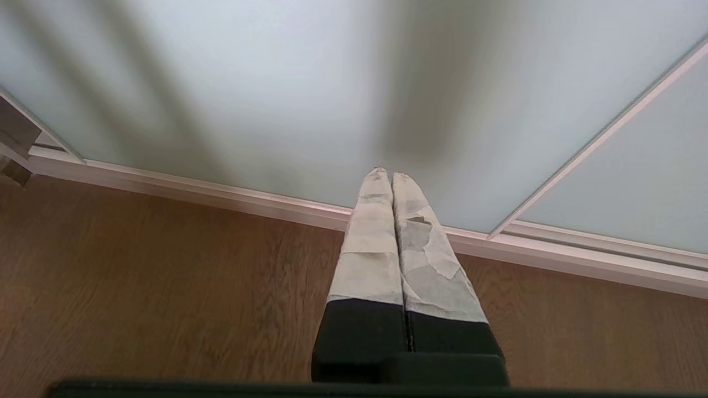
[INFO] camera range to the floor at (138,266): 0.740 metres.
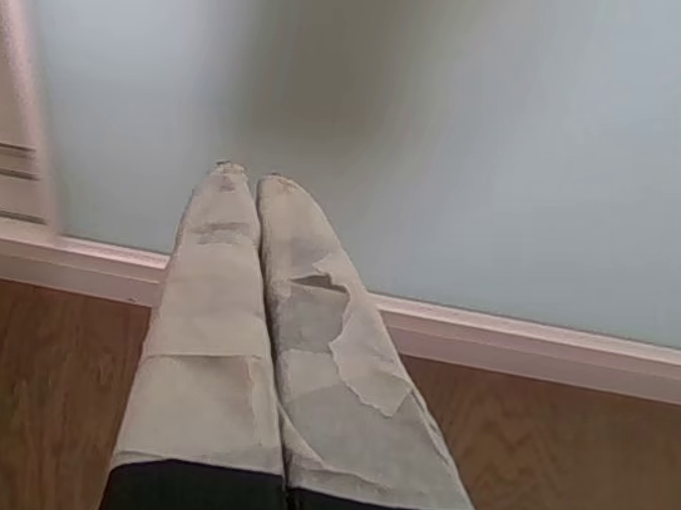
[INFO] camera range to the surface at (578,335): 0.820 metres.
